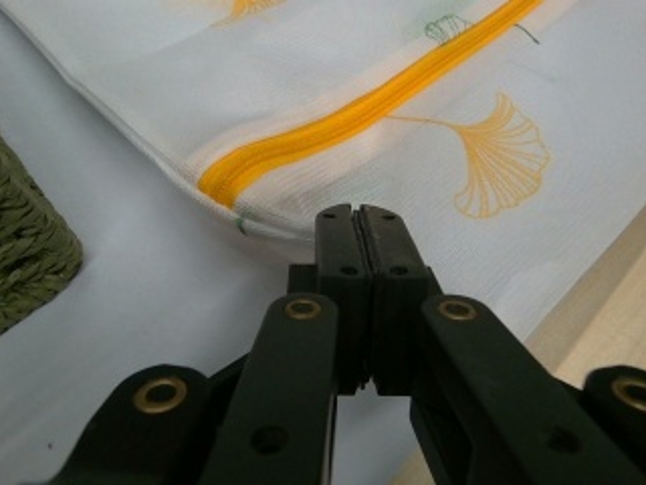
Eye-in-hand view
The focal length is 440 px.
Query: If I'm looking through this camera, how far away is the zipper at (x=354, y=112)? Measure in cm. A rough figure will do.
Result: 16 cm
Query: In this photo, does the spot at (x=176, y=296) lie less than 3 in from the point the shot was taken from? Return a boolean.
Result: false
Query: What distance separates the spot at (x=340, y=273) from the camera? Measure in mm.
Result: 81 mm
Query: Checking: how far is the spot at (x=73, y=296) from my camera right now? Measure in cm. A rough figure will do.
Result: 12 cm
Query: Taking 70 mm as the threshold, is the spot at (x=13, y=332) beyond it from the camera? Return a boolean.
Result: true
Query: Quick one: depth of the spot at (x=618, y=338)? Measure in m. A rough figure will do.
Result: 0.14 m
